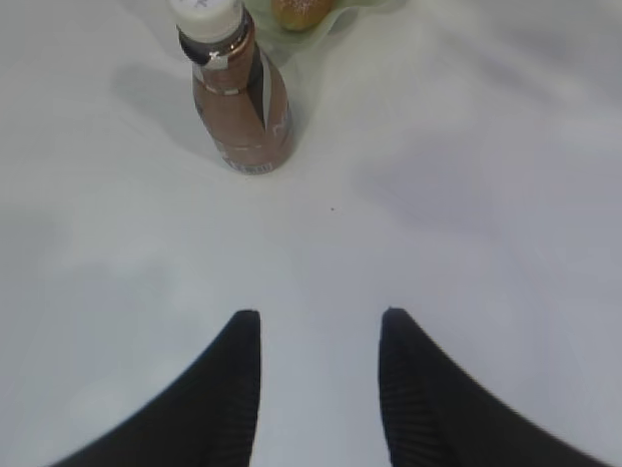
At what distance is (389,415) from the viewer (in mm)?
109

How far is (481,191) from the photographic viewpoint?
0.354 meters

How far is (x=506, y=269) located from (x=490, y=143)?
93 mm

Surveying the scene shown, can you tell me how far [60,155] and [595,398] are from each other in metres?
0.411

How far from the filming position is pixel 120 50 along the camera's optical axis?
0.396 m

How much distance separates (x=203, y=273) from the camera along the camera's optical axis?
352mm

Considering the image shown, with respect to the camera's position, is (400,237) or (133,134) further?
(133,134)

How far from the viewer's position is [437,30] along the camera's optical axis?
38.6 centimetres

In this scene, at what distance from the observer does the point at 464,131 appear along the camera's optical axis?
365 mm

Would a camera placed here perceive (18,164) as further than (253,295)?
Yes

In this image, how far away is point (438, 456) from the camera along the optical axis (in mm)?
74

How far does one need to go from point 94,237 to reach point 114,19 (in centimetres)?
18.3

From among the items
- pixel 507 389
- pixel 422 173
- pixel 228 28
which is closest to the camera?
pixel 228 28

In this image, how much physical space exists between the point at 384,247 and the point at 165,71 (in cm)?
22.1

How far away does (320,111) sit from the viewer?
375mm

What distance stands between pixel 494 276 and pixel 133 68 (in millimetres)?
316

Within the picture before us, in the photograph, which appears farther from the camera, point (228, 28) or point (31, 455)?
point (31, 455)

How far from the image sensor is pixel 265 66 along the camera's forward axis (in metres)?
0.272

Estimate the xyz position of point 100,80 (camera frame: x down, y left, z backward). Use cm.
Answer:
(-12.2, 16.7, -39.1)

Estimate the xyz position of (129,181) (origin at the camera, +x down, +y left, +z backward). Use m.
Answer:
(-0.039, 0.136, -0.370)

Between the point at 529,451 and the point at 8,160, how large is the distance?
0.416 m

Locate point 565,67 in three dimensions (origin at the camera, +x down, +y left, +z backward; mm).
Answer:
(-126, -193, -373)

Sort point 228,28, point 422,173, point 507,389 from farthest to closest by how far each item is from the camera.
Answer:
1. point 422,173
2. point 507,389
3. point 228,28
